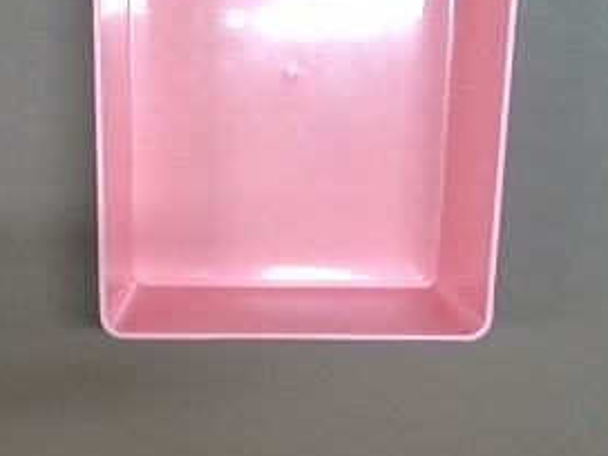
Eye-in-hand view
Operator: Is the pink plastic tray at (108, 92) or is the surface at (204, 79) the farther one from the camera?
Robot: surface at (204, 79)
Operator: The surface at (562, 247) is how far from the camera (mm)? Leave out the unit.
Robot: 648
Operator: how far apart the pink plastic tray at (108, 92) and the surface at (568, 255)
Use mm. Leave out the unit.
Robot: 350
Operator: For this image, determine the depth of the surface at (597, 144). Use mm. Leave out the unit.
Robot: 638
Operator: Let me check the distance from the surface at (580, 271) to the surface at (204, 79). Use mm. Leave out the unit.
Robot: 305
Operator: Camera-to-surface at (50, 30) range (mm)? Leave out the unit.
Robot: 589
